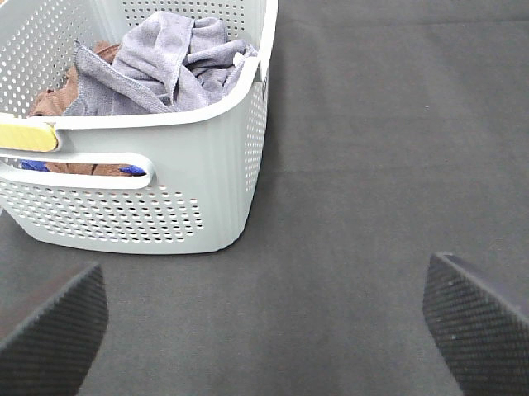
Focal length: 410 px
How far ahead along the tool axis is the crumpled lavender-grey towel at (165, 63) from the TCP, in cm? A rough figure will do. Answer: 38 centimeters
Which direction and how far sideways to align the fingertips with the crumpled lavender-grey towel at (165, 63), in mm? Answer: Left 104 millimeters
